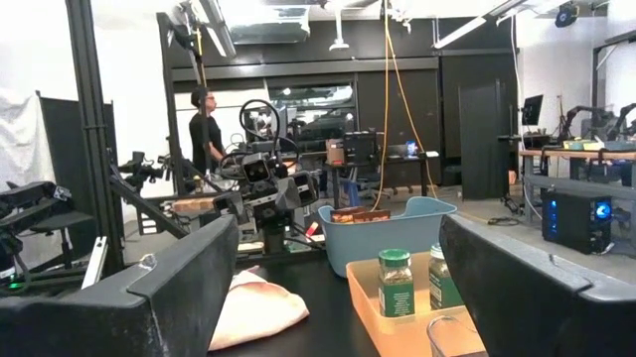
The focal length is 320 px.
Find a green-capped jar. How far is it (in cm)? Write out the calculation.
Position in the image: (396, 276)
Opposite edges: (381, 283), (412, 283)
Span in the image = 412 − 381 = 31 px
True span ≈ 4.3 cm
Depth = focal length × true span / span in the image = 320 × 4.3 / 31 = 44.4 cm
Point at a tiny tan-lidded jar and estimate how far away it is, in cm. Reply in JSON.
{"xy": [444, 294], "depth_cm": 45.7}
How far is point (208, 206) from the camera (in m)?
1.777
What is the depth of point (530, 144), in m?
3.547
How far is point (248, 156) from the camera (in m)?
0.618
